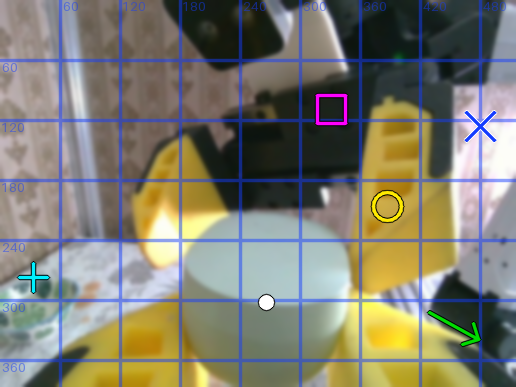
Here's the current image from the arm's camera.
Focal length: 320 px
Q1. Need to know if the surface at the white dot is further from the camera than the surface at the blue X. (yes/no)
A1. No.

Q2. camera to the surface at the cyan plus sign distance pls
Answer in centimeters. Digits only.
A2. 60.3

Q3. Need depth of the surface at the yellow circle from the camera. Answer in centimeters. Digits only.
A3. 8.8

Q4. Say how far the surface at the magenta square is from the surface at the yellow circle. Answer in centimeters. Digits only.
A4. 6.8

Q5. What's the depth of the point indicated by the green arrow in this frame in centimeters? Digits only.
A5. 35.6

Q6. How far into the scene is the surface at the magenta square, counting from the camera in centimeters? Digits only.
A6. 14.1

